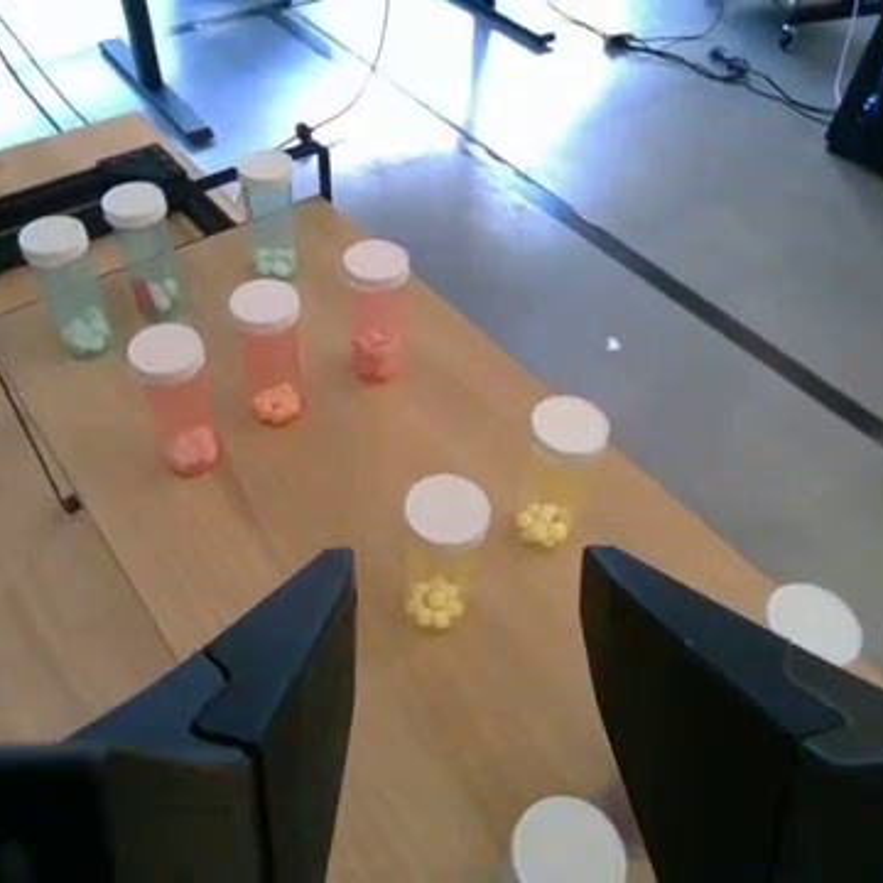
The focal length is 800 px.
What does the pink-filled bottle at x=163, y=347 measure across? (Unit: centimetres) approximately 2.3cm
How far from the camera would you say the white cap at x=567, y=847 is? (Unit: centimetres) approximately 18.2cm
